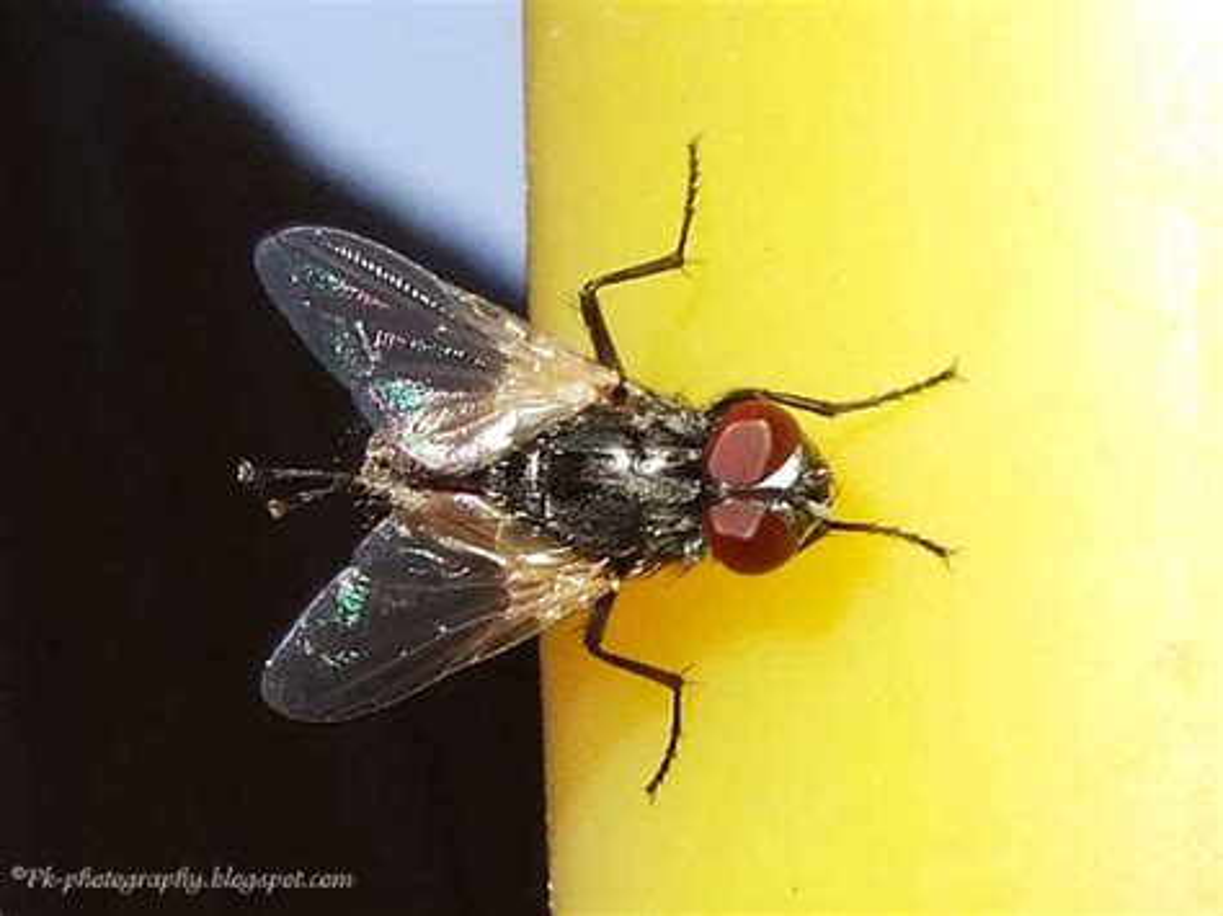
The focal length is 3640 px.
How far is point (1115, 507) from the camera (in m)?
0.04
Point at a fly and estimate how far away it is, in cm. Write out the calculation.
Pixel: (519, 478)
Edges: (241, 468), (948, 550)
Size in the image = √((948 − 241)² + (550 − 468)²) = 712 px
Real size ≈ 1.0 cm
Depth = focal length × real size / size in the image = 3640 × 1.0 / 712 = 5.1 cm
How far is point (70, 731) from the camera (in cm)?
5.9
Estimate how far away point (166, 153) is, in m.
0.06
